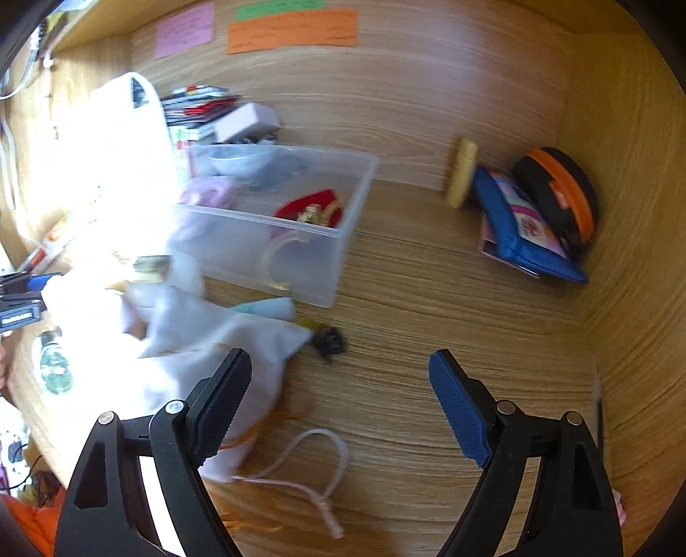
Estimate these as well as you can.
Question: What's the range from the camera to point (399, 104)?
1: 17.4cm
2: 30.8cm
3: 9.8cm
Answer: 2

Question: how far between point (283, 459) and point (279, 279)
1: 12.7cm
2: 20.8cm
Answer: 1

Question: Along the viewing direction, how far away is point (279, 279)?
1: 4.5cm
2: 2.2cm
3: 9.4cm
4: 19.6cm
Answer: 4

